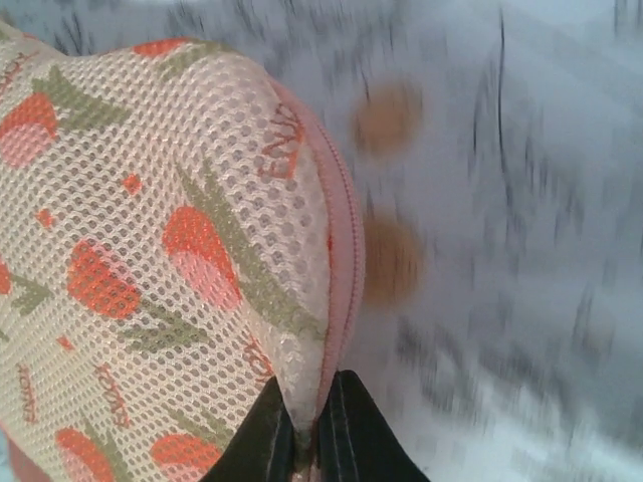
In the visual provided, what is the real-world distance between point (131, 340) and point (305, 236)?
64 mm

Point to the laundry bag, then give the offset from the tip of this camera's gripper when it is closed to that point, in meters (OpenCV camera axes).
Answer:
[110, 241], offset (-0.058, -0.035, 0.023)

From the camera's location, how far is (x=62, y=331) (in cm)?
13.0

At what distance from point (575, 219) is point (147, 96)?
0.109m

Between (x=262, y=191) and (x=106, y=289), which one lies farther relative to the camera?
(x=106, y=289)

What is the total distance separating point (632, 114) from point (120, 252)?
126 mm

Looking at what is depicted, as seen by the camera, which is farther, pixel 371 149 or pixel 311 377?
pixel 371 149

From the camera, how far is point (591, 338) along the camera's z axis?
9.7cm

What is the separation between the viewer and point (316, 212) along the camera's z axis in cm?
8.8

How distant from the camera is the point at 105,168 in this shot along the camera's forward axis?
119 millimetres

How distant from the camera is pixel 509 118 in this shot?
0.335 feet

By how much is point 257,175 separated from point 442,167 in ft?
0.161

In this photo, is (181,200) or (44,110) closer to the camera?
(181,200)

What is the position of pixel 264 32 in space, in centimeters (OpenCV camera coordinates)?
(-1.8, -6.7, 13.9)

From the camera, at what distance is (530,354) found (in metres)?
0.104

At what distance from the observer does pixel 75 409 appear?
0.131m

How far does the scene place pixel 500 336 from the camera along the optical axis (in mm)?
107

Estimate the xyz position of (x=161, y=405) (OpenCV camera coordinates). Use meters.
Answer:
(-0.043, 0.044, 0.113)
